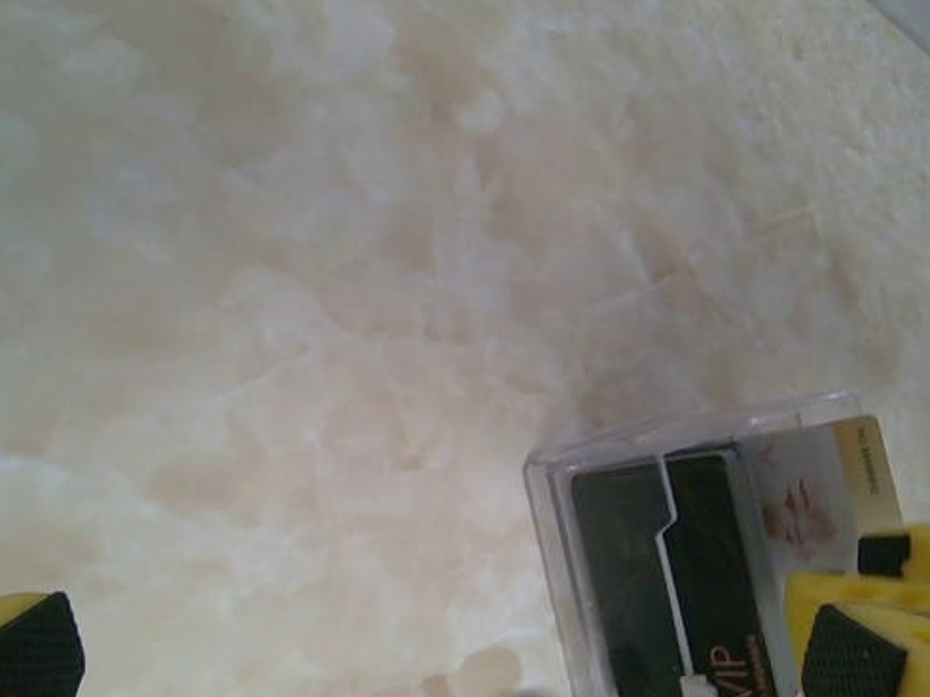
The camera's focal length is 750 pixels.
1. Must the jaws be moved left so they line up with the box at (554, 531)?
No.
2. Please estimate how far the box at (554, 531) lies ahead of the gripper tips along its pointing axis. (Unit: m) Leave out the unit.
0.146
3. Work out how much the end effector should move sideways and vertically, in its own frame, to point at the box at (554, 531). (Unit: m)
right 0.040, then down 0.100
